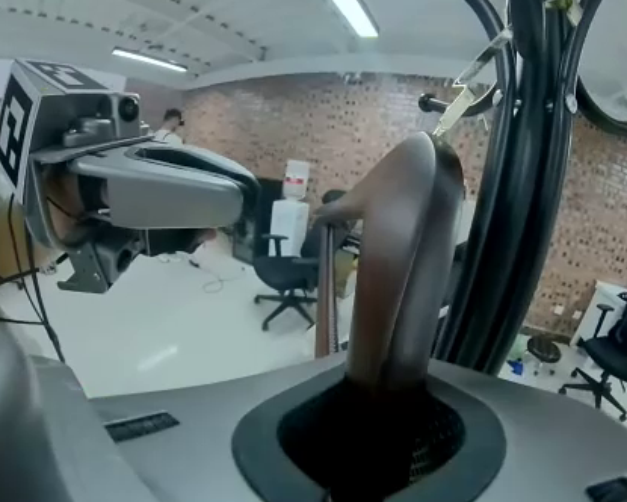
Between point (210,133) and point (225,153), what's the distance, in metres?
0.822

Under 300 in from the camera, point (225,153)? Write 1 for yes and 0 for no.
1

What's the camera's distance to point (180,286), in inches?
123.9

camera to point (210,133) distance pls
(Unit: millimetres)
5020

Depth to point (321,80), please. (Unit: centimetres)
337.1

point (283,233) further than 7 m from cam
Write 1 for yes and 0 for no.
0

